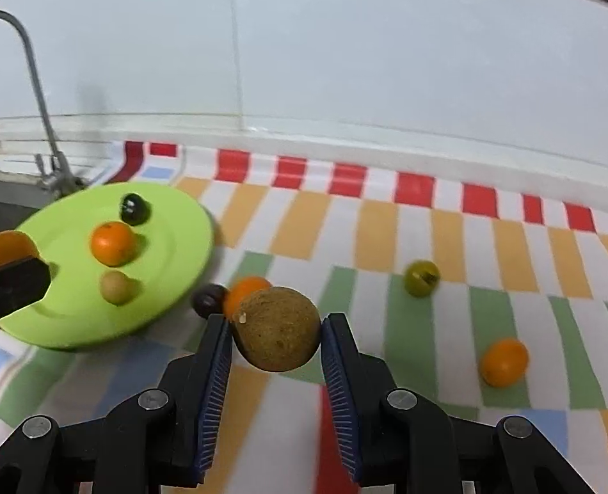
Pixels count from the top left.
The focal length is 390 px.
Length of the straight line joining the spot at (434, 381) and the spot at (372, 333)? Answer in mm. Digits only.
58
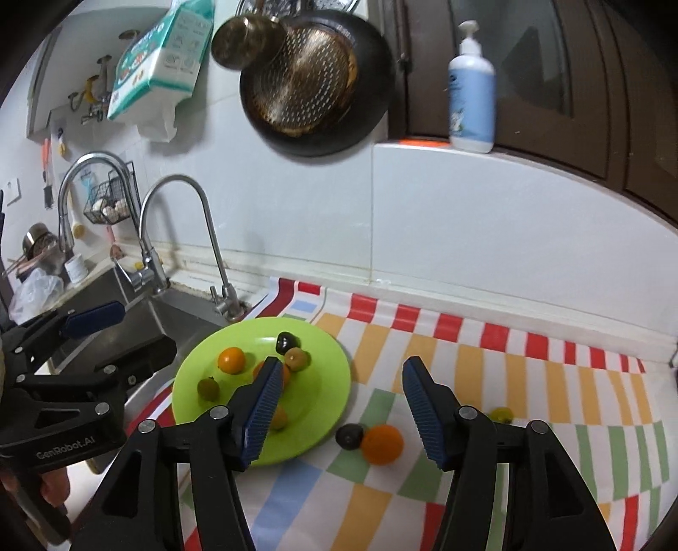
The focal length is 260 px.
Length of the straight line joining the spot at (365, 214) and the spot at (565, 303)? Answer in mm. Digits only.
338
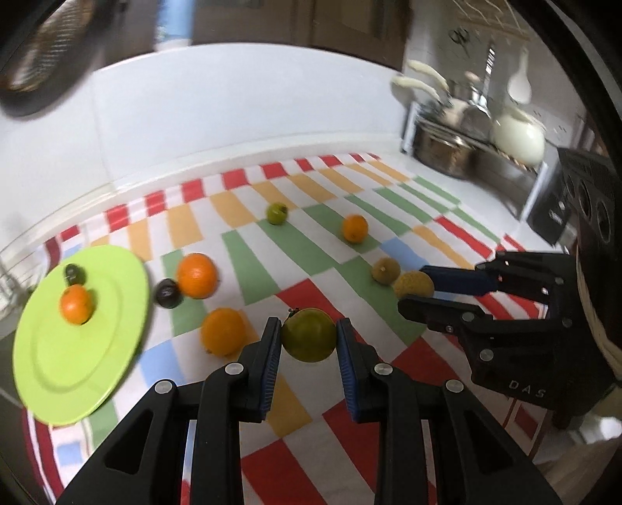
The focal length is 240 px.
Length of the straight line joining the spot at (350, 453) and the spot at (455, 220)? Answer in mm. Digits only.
382
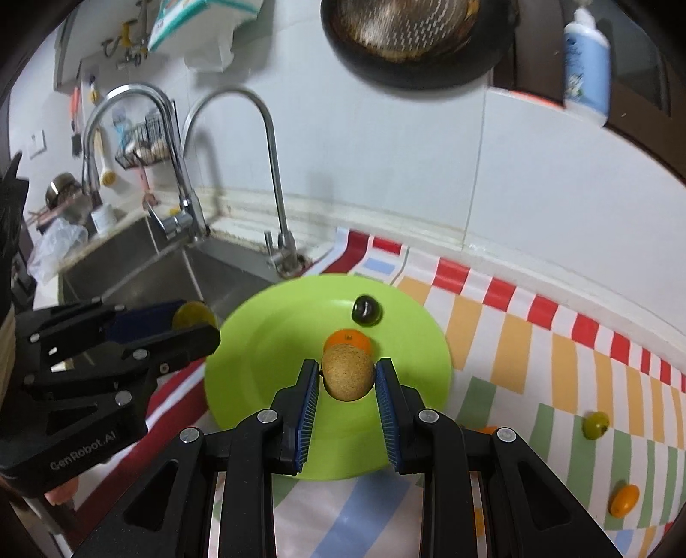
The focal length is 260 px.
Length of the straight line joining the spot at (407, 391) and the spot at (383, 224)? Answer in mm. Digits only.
298
